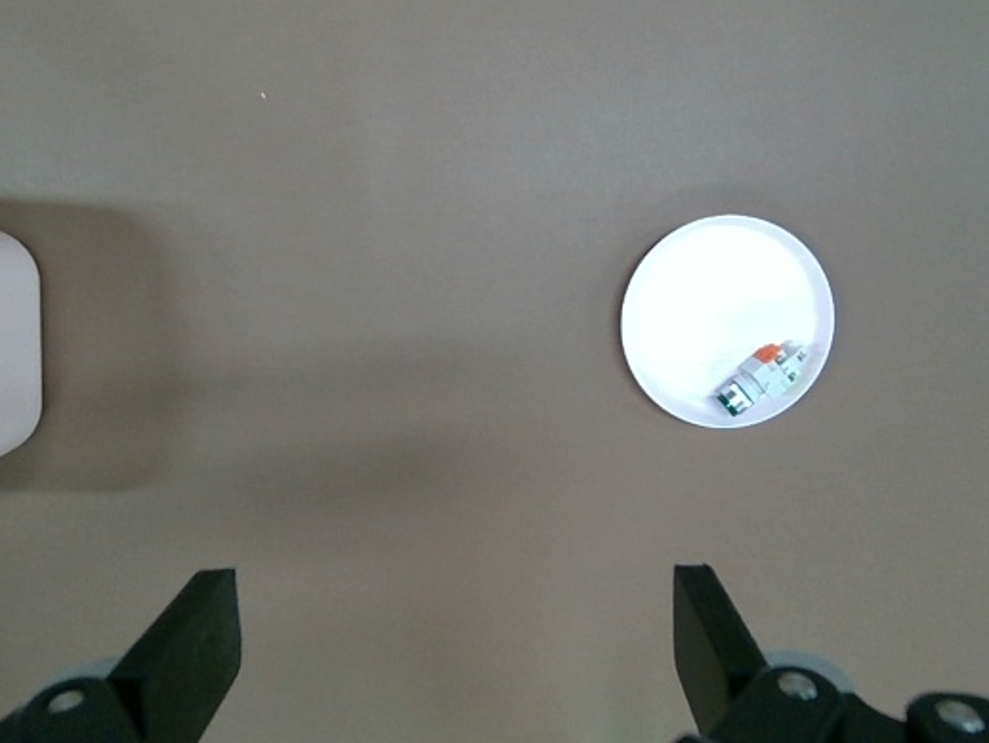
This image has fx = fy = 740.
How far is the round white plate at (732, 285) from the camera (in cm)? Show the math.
Actual size ~ 18.4 cm
Opposite edges: (621, 321), (833, 321)
Size in pixels = 833 - 621 = 212 px
Depth = focal length * actual size / size in pixels = 740 * 18.4 / 212 = 64.2 cm
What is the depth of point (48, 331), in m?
0.65
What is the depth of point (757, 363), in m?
0.64
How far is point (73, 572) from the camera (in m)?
0.68
